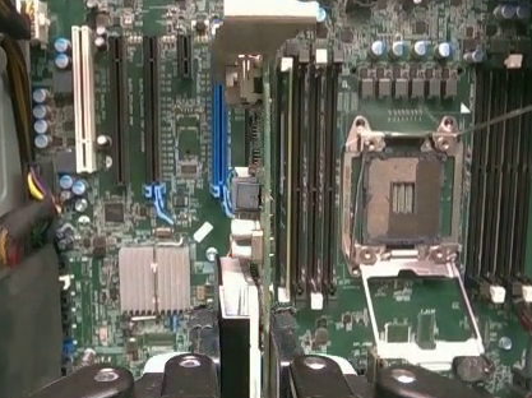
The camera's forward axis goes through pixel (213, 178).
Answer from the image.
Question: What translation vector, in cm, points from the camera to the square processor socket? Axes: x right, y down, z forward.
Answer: (12.0, 0.6, 31.8)

